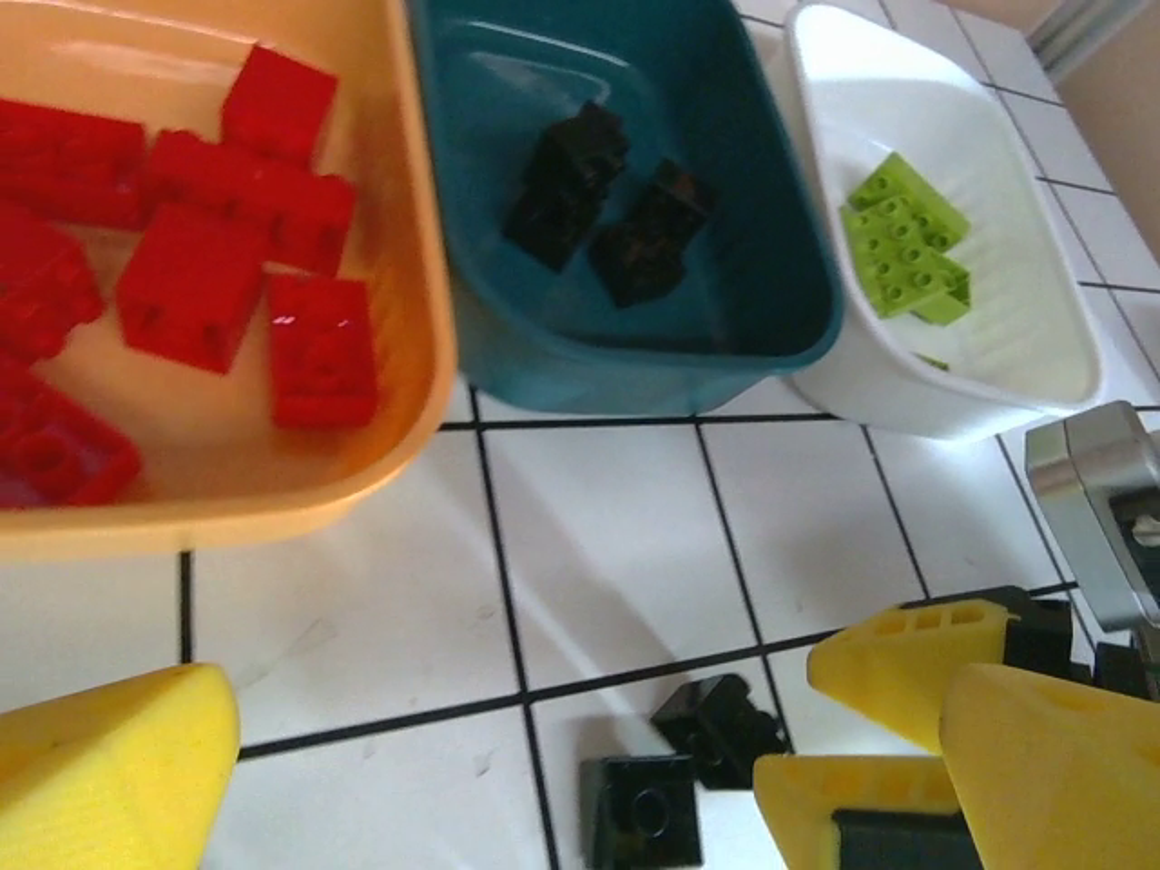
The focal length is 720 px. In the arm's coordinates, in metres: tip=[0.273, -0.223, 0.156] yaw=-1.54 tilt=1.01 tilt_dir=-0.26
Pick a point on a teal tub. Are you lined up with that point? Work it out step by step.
Teal tub: pixel (725, 109)
Spot straight below the gripper: (380, 765)
Gap right in the picture ≈ 0.119 m
Gap up in the picture ≈ 0.291 m
Picture right, in the arm's axes = (cos(yaw), sin(yaw)) = (cos(-1.54), sin(-1.54)) = (0.031, -1.000)
Picture up, in the arm's axes = (-sin(yaw), cos(yaw)) = (1.000, 0.031)
Move = gap right · picture right + gap up · picture up = 0.119 · (0.031, -1.000) + 0.291 · (1.000, 0.031) = (0.295, -0.110) m
Target = tip + move = (0.273, -0.223) + (0.295, -0.110) = (0.568, -0.333) m
Distance to move = √(0.295² + (-0.110)²) = 0.315 m
Lined up (within 0.02 m)? 0.315 ≥ 0.02, so no
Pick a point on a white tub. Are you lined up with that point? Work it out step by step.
White tub: pixel (1015, 327)
Spot straight below the gripper: (380, 765)
Gap right in the picture ≈ 0.306 m
Gap up in the picture ≈ 0.223 m
Picture right, in the arm's axes = (cos(yaw), sin(yaw)) = (cos(-1.54), sin(-1.54)) = (0.031, -1.000)
Picture up, in the arm's axes = (-sin(yaw), cos(yaw)) = (1.000, 0.031)
Move = gap right · picture right + gap up · picture up = 0.306 · (0.031, -1.000) + 0.223 · (1.000, 0.031) = (0.232, -0.299) m
Target = tip + move = (0.273, -0.223) + (0.232, -0.299) = (0.505, -0.522) m
Distance to move = √(0.232² + (-0.299)²) = 0.378 m
Lined up (within 0.02 m)? 0.378 ≥ 0.02, so no
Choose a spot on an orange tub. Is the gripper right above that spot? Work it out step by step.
Orange tub: pixel (390, 238)
Spot straight below the gripper: (380, 765)
Gap right in the picture ≈ -0.025 m
Gap up in the picture ≈ 0.164 m
Picture right, in the arm's axes = (cos(yaw), sin(yaw)) = (cos(-1.54), sin(-1.54)) = (0.031, -1.000)
Picture up, in the arm's axes = (-sin(yaw), cos(yaw)) = (1.000, 0.031)
Move = gap right · picture right + gap up · picture up = -0.025 · (0.031, -1.000) + 0.164 · (1.000, 0.031) = (0.163, 0.030) m
Target = tip + move = (0.273, -0.223) + (0.163, 0.030) = (0.436, -0.193) m
Distance to move = √(0.163² + 0.030²) = 0.166 m
Lined up (within 0.02 m)? 0.166 ≥ 0.02, so no
